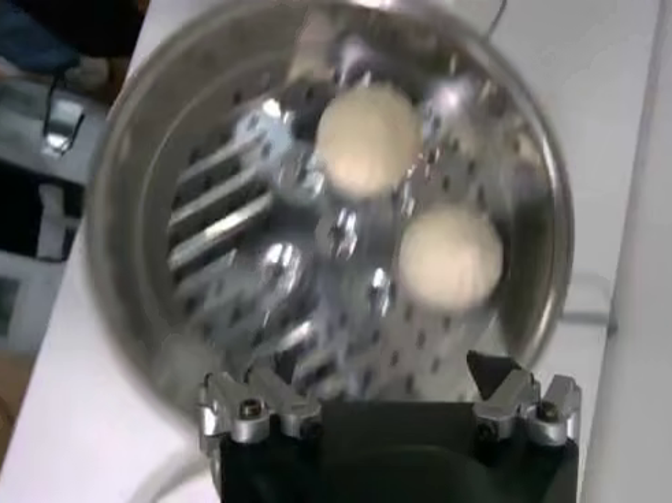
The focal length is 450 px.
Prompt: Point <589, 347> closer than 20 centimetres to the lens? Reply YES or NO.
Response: NO

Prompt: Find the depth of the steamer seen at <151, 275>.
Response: Estimated at 31.7 centimetres.

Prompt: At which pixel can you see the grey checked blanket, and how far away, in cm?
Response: I'd need a view that shows the grey checked blanket, and this one doesn't.

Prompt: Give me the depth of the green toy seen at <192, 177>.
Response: There isn't a green toy in this view.

